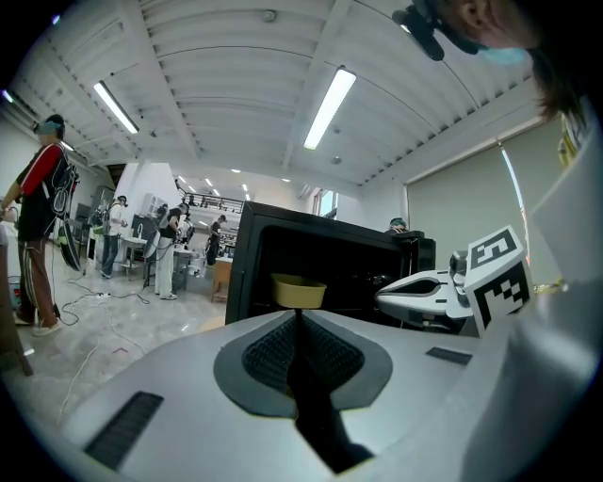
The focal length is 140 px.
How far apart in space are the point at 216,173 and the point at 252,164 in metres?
1.17

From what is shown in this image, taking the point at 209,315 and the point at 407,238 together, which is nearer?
the point at 407,238

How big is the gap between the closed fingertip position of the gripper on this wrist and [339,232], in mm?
155

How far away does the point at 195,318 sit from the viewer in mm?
1436

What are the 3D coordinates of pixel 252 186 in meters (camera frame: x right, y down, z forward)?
(-1.269, -1.468, 3.582)

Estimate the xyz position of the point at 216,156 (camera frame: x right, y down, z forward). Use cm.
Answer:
(-174.2, -176.1, 244.7)

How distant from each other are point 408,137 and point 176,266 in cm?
441.7

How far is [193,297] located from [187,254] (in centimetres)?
96.3

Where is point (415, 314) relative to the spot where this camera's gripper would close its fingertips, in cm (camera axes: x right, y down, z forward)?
(11.8, 2.8, 1.1)

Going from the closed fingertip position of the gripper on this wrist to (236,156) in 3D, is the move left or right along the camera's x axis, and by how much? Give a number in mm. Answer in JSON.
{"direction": "left", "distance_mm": 1292}

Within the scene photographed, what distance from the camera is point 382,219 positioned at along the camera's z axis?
2.38 m

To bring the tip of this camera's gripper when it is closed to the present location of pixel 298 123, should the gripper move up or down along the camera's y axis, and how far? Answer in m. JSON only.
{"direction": "up", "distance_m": 1.688}

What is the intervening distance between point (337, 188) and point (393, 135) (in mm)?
1530

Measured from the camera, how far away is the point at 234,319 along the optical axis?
19.2cm

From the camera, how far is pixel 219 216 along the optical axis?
3507mm

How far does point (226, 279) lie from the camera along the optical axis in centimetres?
225.9

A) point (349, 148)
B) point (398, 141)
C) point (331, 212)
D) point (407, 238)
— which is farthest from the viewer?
point (331, 212)

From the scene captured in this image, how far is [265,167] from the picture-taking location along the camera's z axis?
8.600 ft

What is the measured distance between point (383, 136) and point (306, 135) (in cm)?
111.6

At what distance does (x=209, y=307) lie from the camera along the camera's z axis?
73.99 inches

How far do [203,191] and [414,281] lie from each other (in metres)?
4.89

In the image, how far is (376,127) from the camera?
148.5cm

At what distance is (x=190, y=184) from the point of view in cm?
342.2

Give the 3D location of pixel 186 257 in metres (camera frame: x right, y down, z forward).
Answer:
(-2.371, 0.335, 2.489)

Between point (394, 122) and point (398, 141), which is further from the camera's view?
point (398, 141)

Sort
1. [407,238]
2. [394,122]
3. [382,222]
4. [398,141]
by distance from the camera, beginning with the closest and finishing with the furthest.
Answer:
[407,238] < [394,122] < [398,141] < [382,222]

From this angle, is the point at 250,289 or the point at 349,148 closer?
the point at 250,289
